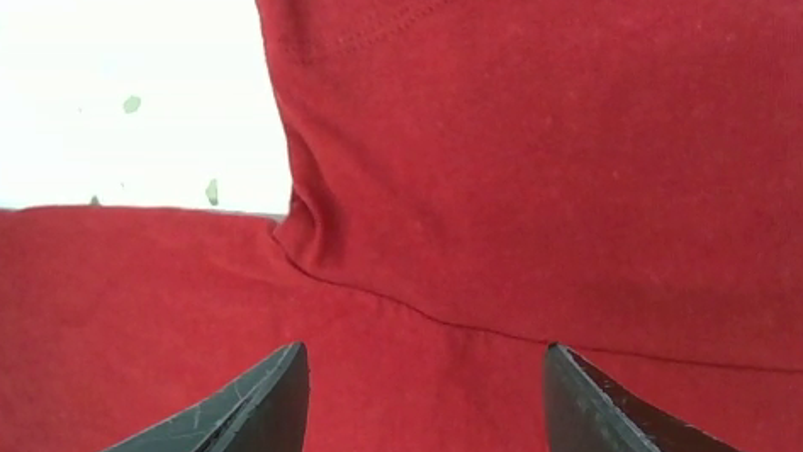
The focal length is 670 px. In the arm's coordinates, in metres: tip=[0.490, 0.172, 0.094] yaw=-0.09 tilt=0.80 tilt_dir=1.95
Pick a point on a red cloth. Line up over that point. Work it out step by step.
Red cloth: at (610, 109)
Spot straight below the gripper: (525, 296)
Gap right in the picture ≈ 0.025 m
Gap up in the picture ≈ 0.058 m
Picture right, in the arm's axes = (cos(yaw), sin(yaw)) = (cos(-0.09), sin(-0.09)) = (0.996, -0.090)
Picture up, in the arm's axes = (-sin(yaw), cos(yaw)) = (0.090, 0.996)
Move = gap right × picture right + gap up × picture up = 0.025 × (0.996, -0.090) + 0.058 × (0.090, 0.996) = (0.030, 0.056) m
Goal = tip + move = (0.490, 0.172) + (0.030, 0.056) = (0.520, 0.228) m
Length of the move = √(0.030² + 0.056²) = 0.064 m
Lined up before moving (within 0.02 m)? 0.064 ≥ 0.02, so no
